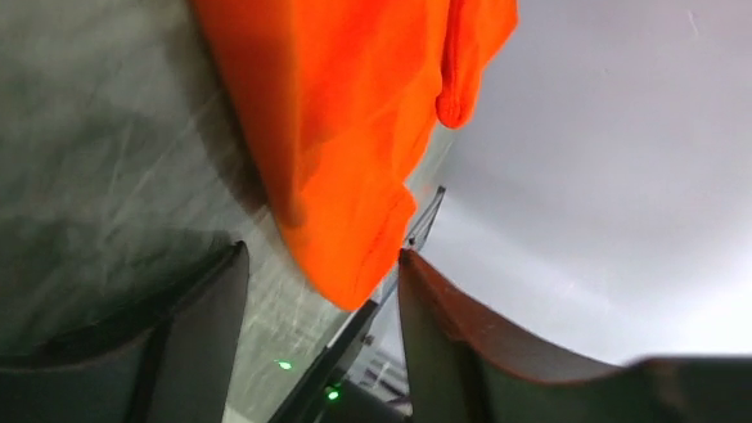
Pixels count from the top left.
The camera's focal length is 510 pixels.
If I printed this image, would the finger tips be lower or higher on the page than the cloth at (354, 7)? lower
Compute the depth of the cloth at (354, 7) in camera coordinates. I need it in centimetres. 13.2 cm
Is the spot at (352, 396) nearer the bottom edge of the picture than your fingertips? yes
